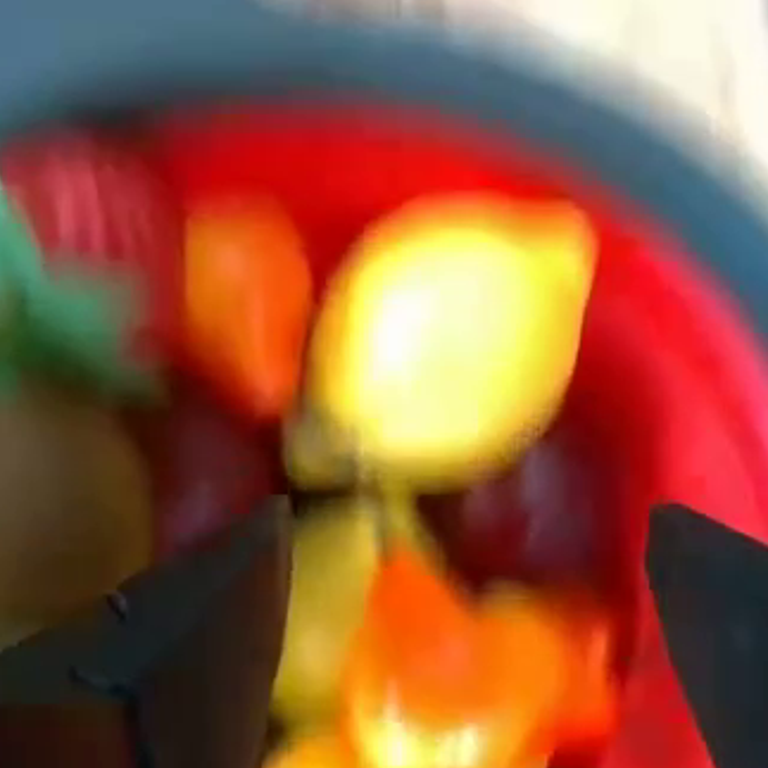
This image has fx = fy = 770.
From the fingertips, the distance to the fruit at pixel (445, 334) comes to 3.5 centimeters.
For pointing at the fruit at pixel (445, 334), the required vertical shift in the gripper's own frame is up.
